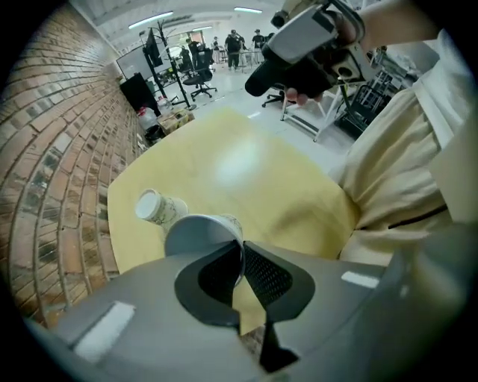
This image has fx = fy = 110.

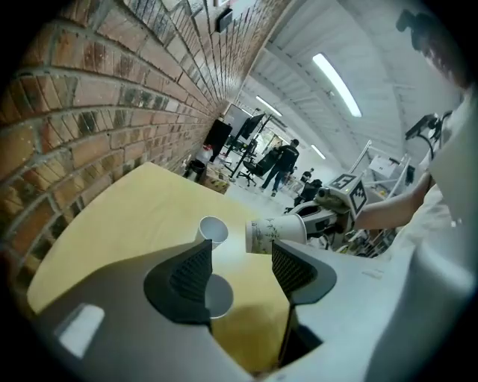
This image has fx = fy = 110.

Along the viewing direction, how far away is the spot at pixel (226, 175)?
In camera coordinates, the spot at pixel (226, 175) has a depth of 1.957 m.

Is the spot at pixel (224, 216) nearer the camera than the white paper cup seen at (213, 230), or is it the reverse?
In the comparison between the spot at pixel (224, 216) and the white paper cup seen at (213, 230), the closer to the camera is the white paper cup seen at (213, 230).

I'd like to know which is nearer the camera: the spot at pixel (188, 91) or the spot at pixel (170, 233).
Weighing the spot at pixel (188, 91) against the spot at pixel (170, 233) for camera distance, the nearer is the spot at pixel (170, 233).

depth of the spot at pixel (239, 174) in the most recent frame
Along the camera's viewing axis, the spot at pixel (239, 174) in the most recent frame is 3.174 m out.

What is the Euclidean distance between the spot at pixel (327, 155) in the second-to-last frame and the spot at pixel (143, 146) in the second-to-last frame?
The straight-line distance between the spot at pixel (327, 155) in the second-to-last frame and the spot at pixel (143, 146) in the second-to-last frame is 2.147 m.

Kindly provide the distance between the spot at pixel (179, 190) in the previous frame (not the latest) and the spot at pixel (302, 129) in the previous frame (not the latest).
The distance of the spot at pixel (179, 190) in the previous frame (not the latest) from the spot at pixel (302, 129) in the previous frame (not the latest) is about 1.715 m.

